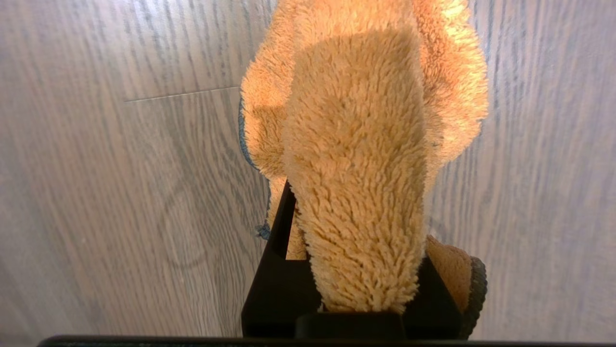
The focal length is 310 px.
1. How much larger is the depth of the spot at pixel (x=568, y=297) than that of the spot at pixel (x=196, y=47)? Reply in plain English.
Around 48 mm deeper.
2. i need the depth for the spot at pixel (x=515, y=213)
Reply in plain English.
Roughly 261 mm from the viewpoint.
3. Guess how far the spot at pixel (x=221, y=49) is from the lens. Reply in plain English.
It's 236 mm away.
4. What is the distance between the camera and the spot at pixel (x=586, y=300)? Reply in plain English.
I'd say 284 mm.
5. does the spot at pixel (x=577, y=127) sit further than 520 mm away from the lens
no
